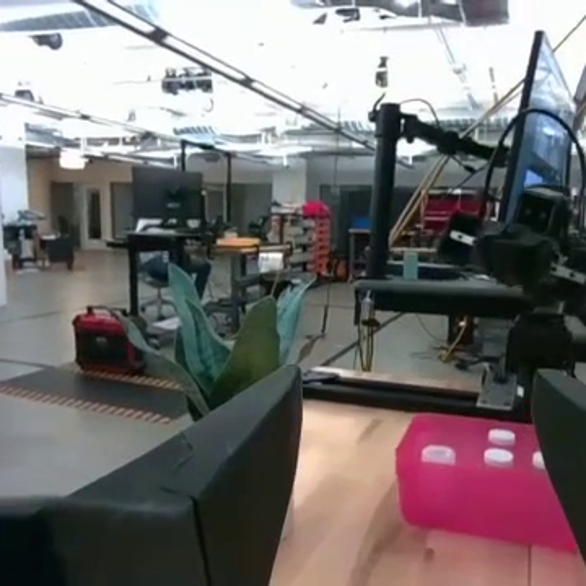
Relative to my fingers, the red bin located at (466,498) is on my right.
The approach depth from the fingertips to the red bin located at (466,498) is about 234 millimetres.
